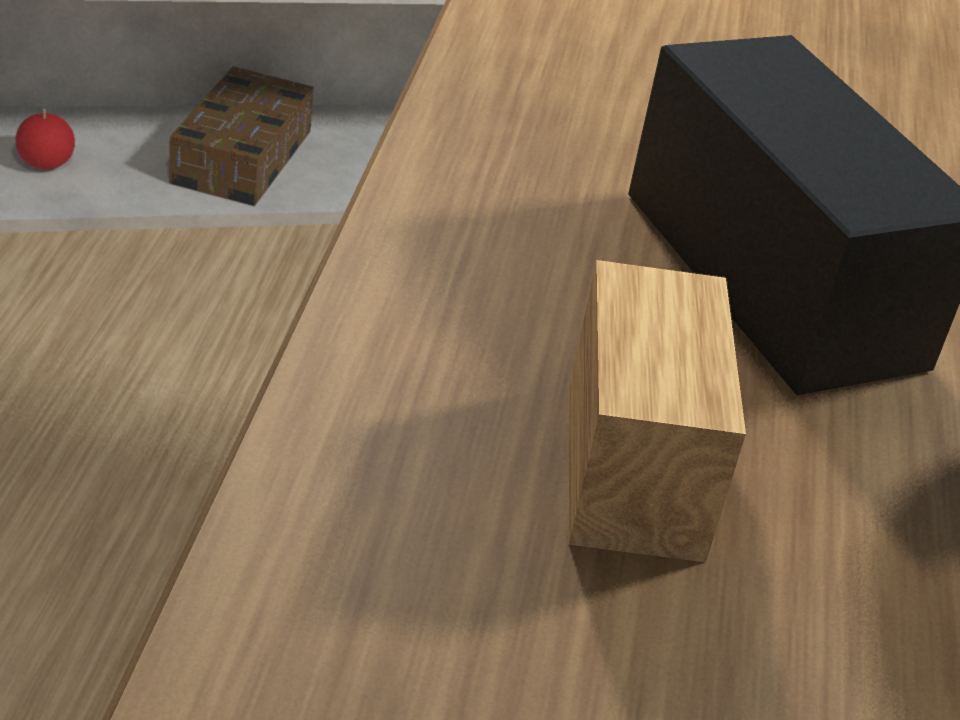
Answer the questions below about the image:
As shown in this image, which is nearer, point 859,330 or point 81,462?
point 859,330

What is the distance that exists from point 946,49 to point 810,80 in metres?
0.155

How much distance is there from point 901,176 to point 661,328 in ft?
0.260

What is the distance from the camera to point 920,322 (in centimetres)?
36.8

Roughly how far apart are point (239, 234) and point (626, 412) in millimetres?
1400

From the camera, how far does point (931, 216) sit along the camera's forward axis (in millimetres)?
350

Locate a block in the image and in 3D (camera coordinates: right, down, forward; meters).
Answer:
[653, 413], at (0.033, 0.010, 0.301)

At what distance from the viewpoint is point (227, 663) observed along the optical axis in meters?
0.284

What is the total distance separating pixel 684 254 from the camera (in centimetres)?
40.4

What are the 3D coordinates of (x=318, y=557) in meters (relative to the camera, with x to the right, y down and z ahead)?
(-0.031, 0.038, 0.308)

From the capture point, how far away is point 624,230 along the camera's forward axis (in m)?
0.414

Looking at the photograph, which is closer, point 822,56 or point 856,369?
point 856,369

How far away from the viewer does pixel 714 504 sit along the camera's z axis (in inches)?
12.24

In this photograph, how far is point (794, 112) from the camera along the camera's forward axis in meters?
0.380

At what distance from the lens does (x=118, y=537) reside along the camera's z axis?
4.277 feet

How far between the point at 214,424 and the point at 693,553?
3.751 feet

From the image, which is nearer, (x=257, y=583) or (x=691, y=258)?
(x=257, y=583)

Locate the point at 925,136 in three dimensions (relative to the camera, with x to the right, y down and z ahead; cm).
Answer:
(13.3, -6.7, 47.7)
